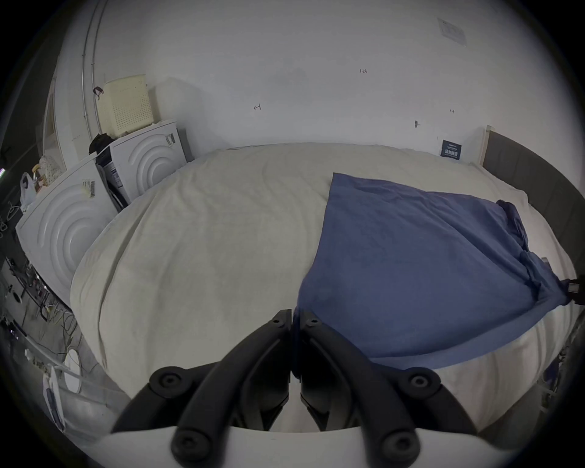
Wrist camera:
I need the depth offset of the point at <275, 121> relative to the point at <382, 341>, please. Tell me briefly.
That's about 784 mm.
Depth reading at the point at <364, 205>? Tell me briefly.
317 mm or so.
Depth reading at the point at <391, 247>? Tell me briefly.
I'd estimate 237 mm.
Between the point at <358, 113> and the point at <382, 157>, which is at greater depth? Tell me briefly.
The point at <358, 113> is the farther one.
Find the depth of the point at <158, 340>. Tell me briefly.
Looks like 169 mm.
